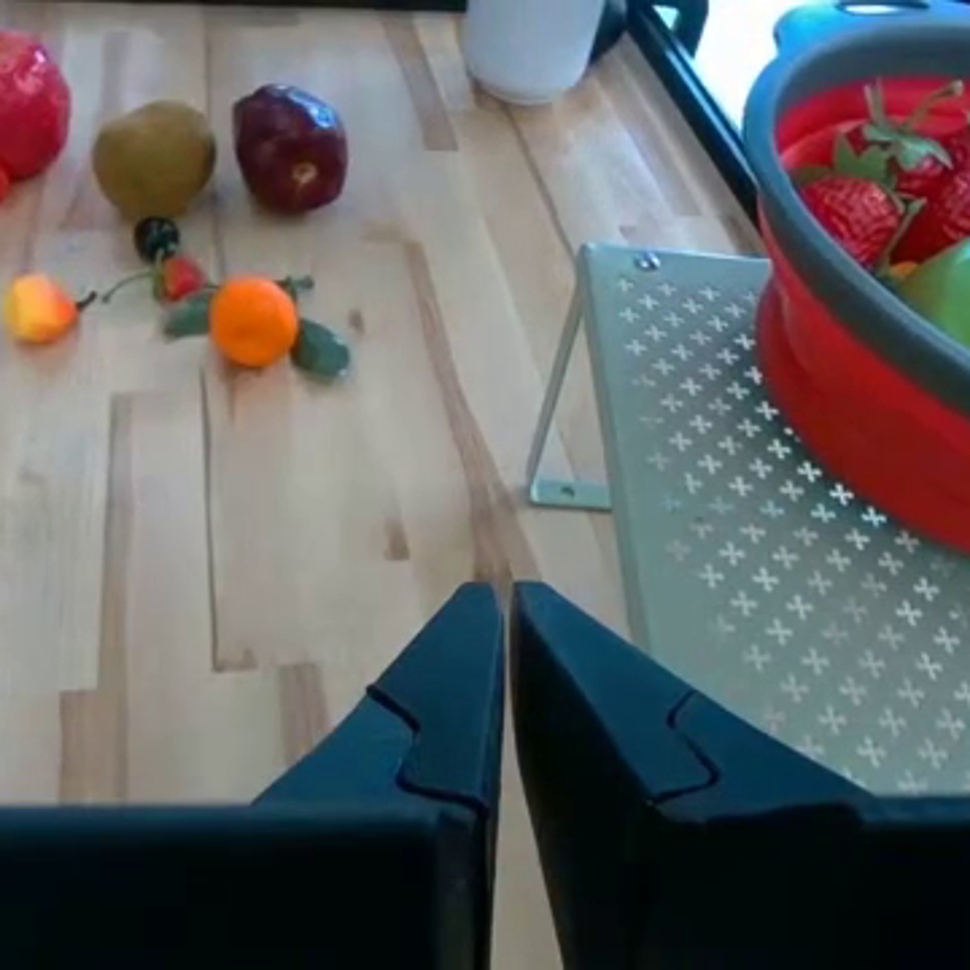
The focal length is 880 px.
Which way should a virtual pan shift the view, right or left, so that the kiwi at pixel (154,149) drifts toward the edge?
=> right
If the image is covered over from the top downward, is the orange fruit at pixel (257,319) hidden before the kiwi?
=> no
